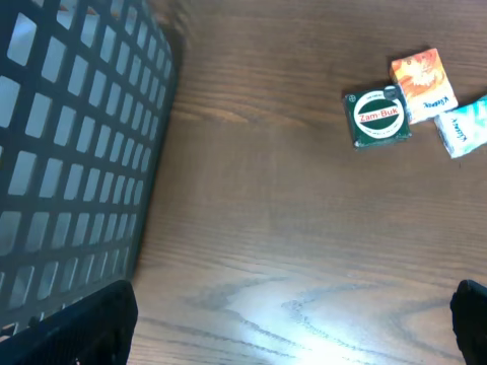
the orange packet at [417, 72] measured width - 4.9 cm
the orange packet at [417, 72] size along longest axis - 7.5 cm
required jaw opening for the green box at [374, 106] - 6.6 cm
